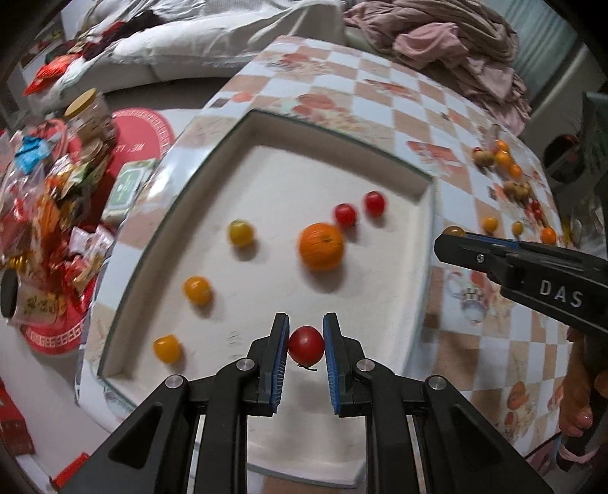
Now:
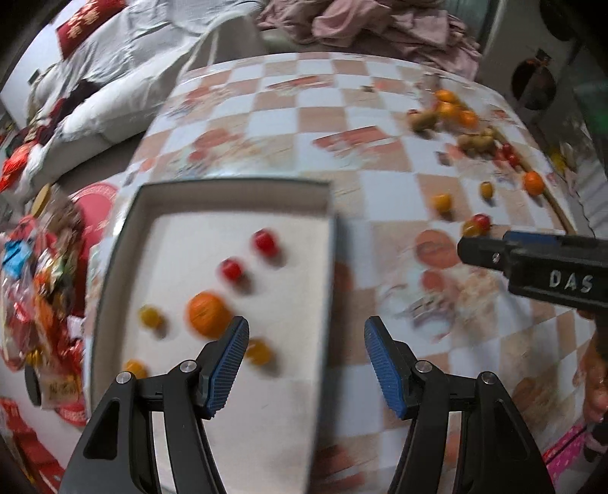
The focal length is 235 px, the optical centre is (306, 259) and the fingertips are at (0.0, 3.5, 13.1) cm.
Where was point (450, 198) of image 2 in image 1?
[497, 223]
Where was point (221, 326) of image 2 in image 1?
[335, 258]
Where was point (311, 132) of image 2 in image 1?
[404, 133]
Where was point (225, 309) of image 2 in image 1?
[342, 245]
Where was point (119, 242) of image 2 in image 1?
[218, 150]
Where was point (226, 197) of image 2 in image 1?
[336, 154]
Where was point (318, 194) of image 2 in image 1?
[421, 183]
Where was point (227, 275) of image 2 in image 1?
[339, 218]
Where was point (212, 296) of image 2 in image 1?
[333, 229]
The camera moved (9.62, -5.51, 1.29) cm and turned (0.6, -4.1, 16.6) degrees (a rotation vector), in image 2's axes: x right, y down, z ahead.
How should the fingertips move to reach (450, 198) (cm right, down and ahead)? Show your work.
In image 1: (497, 223)
Lens distortion: too large to triangulate
Estimated depth ≈ 20.1 cm
Right of the camera ≈ 14.7 cm
Down from the camera ≈ -6.2 cm
From the fingertips = (right, down, depth) - fingertips = (14.7, -6.2, 20.1) - (0.0, 3.5, 13.1) = (14.7, -9.7, 7.0) cm
Between the fingers? no
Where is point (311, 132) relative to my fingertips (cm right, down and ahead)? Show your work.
In image 1: (404, 133)
Lens distortion: too large to triangulate
Estimated depth ≈ 25.9 cm
Right of the camera ≈ 0.6 cm
Down from the camera ≈ -15.7 cm
From the fingertips = (right, down, depth) - fingertips = (0.6, -15.7, 25.9) - (0.0, 3.5, 13.1) = (0.6, -19.2, 12.8) cm
Between the fingers? no
